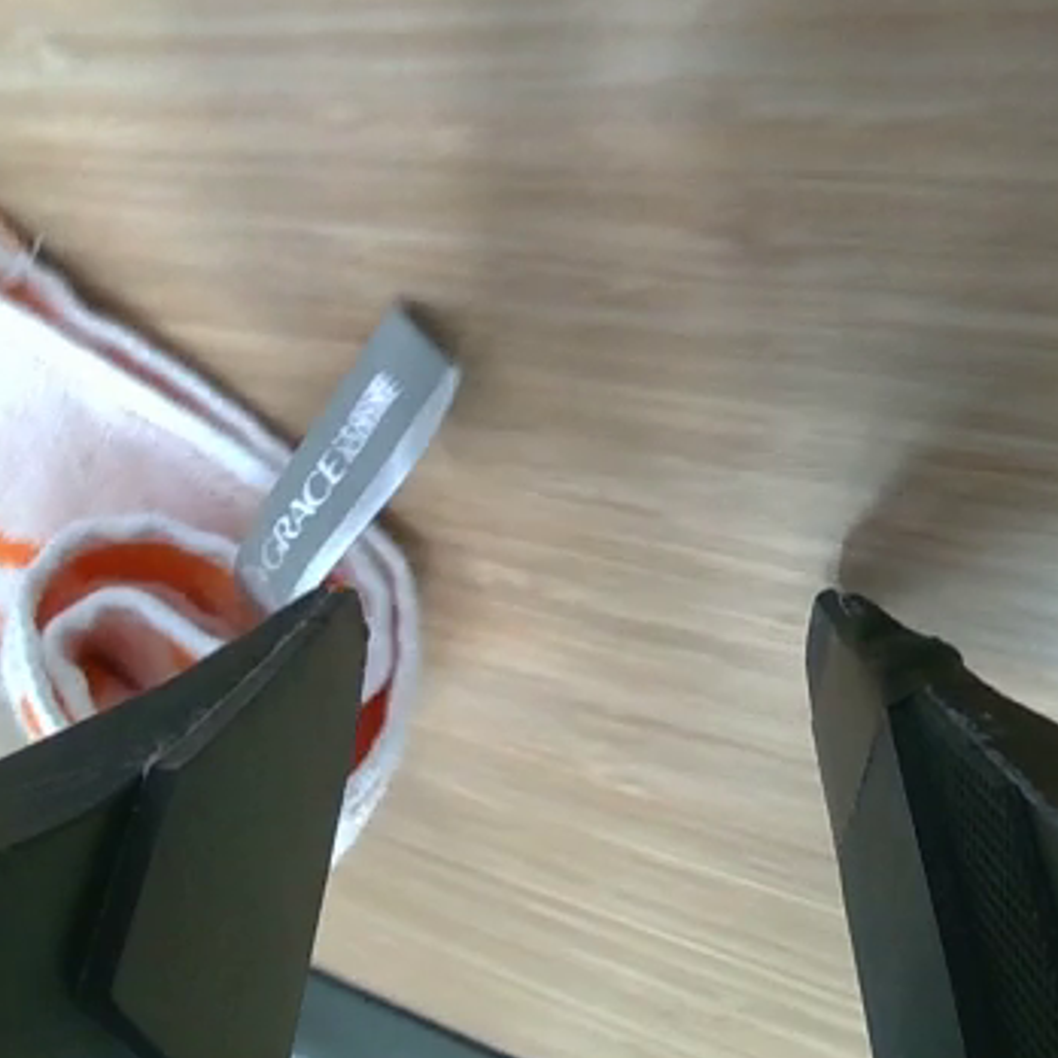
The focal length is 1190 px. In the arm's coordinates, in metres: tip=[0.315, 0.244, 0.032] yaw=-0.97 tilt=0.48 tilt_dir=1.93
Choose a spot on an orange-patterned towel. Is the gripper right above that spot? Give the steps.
Orange-patterned towel: at (28, 494)
Spot straight below the gripper: (644, 519)
Gap right in the picture ≈ -0.112 m
Gap up in the picture ≈ -0.032 m (measured in the arm's xy plane; from this camera angle, the point appears above the landing spot)
Picture right, in the arm's axes = (cos(yaw), sin(yaw)) = (cos(-0.97), sin(-0.97)) = (0.565, -0.825)
Picture up, in the arm's axes = (-sin(yaw), cos(yaw)) = (0.825, 0.565)
Move = gap right × picture right + gap up × picture up = -0.112 × (0.565, -0.825) + (-0.032) × (0.825, 0.565) = (-0.090, 0.074) m
New position = tip + move = (0.315, 0.244) + (-0.090, 0.074) = (0.225, 0.318) m
Length of the move = √((-0.090)² + 0.074²) = 0.117 m
Lined up (within 0.02 m)? 0.117 ≥ 0.02, so no
